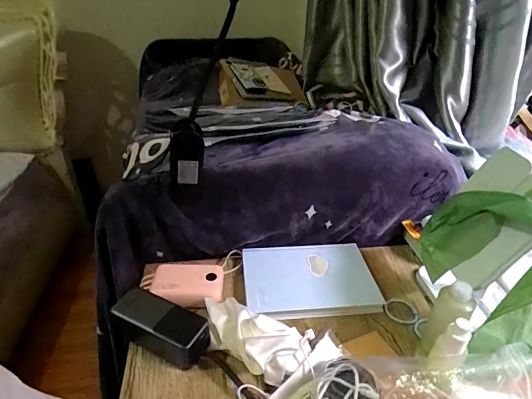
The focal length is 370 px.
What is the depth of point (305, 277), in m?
0.60
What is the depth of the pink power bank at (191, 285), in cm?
57.1
